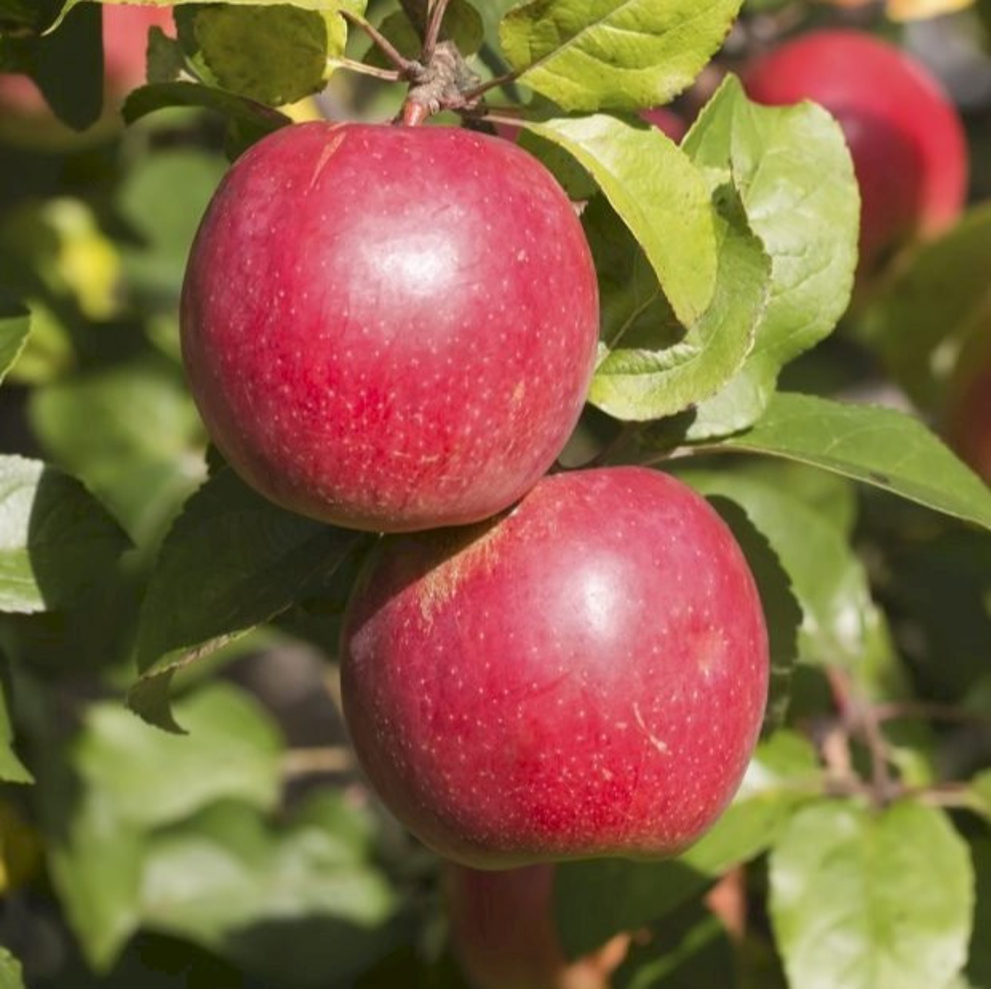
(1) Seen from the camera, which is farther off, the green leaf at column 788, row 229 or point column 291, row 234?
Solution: green leaf at column 788, row 229
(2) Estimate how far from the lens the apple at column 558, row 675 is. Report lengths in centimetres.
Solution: 47.4
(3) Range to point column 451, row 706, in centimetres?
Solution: 47.8
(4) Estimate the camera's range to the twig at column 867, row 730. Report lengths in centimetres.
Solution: 66.0
